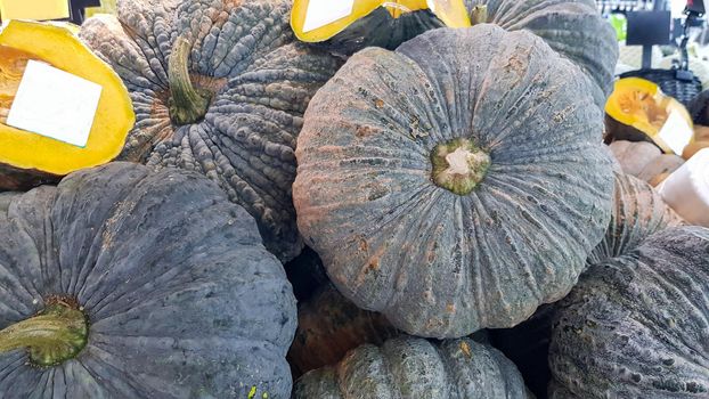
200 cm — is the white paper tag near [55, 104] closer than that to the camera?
yes

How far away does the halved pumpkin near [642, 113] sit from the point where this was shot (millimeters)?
1472 mm

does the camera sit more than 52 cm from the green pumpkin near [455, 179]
yes

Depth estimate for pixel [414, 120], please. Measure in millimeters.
769 mm

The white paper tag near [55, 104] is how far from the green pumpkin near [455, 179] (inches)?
13.1 in

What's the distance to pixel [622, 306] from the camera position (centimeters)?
79.0 cm

